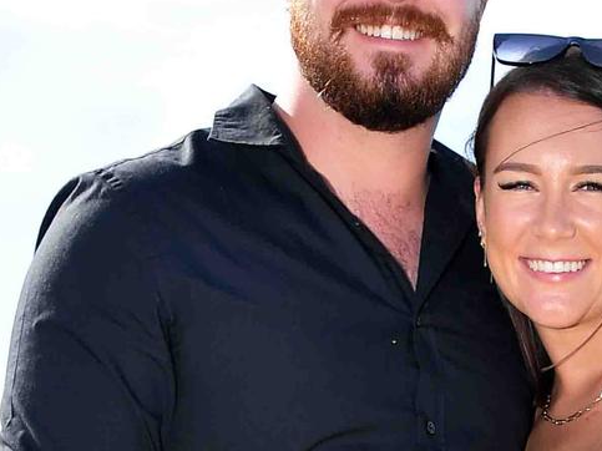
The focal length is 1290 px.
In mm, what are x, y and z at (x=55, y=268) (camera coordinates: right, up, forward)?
(-457, -80, 2527)

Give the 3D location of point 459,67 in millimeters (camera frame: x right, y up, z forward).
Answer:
(353, 354, 2867)

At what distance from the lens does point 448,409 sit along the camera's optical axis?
8.67 feet

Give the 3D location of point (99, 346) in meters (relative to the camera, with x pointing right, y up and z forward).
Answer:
(-0.37, -0.22, 2.46)

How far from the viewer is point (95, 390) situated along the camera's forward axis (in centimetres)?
244

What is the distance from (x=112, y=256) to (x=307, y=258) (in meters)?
0.38

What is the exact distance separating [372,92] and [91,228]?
660mm

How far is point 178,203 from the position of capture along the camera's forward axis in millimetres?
2621

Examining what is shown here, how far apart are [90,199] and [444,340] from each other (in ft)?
2.56

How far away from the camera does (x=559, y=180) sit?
278 cm

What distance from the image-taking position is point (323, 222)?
106 inches

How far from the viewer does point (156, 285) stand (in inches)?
99.6

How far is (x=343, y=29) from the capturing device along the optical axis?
9.29ft

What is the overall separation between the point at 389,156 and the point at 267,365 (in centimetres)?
59

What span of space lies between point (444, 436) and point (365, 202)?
1.83 ft

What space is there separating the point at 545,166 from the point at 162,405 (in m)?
0.95

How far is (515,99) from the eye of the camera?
2886mm

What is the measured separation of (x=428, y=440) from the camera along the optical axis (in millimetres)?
2590
